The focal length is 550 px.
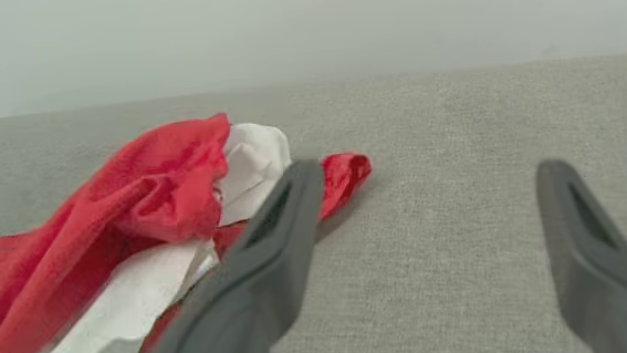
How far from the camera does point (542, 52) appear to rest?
586 millimetres

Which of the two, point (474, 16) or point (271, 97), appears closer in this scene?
point (271, 97)

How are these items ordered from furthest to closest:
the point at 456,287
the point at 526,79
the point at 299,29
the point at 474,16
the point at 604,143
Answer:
the point at 299,29 → the point at 474,16 → the point at 526,79 → the point at 604,143 → the point at 456,287

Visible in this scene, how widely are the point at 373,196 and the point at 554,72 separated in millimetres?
190

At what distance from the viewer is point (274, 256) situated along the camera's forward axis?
0.09 m

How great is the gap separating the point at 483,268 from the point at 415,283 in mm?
35

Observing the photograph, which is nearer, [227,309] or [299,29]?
[227,309]

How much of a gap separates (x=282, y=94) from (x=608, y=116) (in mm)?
272

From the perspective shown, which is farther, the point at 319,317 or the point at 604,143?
the point at 604,143

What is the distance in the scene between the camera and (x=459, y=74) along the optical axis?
43.6cm

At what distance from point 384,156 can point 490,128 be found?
74 millimetres

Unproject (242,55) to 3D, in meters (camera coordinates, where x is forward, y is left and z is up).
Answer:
(0.723, 0.090, 0.157)

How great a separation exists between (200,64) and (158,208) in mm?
508

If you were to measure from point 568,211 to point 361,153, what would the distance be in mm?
282

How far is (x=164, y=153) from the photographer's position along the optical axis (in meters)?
0.30

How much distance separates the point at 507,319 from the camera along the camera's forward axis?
0.24m

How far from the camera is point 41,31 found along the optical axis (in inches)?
31.55

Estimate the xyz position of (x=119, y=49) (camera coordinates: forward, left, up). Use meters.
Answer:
(0.779, 0.257, 0.173)

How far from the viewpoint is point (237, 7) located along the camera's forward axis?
26.65 inches

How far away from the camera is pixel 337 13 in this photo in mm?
640

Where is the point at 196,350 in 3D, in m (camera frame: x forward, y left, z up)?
(0.074, 0.015, -0.022)

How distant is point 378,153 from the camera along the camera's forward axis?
36.2cm

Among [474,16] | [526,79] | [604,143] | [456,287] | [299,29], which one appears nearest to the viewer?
[456,287]
